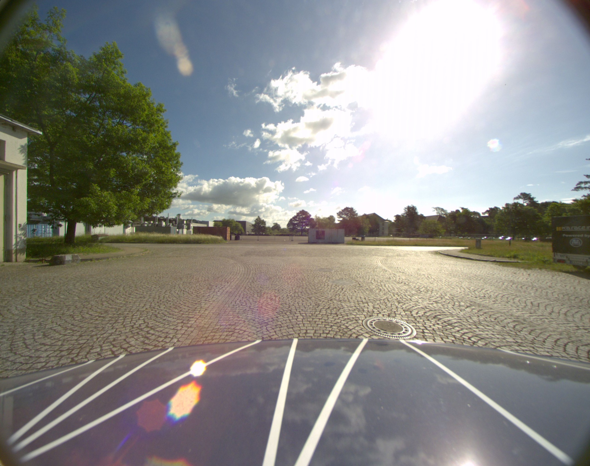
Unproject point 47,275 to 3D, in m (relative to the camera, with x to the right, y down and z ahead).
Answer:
(-8.50, 1.37, 7.09)

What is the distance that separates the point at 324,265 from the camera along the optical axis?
10433 millimetres

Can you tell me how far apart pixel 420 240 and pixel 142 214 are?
39.7m

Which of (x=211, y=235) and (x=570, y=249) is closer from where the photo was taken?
(x=570, y=249)

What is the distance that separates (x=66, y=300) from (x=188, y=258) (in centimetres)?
836

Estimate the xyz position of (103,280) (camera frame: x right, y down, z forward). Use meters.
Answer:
(-6.06, 1.43, 6.51)

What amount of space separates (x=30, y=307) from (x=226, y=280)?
4261 mm

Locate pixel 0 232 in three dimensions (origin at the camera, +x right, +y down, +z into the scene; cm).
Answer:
(-1160, -11, 812)

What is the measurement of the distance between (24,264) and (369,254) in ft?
61.0

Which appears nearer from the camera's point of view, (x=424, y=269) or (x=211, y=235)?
(x=424, y=269)

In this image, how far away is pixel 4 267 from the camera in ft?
26.4

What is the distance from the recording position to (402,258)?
13.7 meters

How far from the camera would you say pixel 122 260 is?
460 inches

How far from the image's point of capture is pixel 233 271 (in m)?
8.77

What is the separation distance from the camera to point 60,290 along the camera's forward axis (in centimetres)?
552

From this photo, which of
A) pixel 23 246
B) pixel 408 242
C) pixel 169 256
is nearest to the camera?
pixel 23 246

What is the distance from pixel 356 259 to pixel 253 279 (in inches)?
300

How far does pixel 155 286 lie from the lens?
244 inches

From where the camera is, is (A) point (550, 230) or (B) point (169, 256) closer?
(A) point (550, 230)

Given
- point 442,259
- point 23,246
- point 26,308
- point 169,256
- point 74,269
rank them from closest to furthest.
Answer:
point 26,308 < point 74,269 < point 23,246 < point 442,259 < point 169,256

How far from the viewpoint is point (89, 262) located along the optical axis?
998 cm

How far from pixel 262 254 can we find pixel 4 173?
12.1 meters

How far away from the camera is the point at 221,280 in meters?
7.27
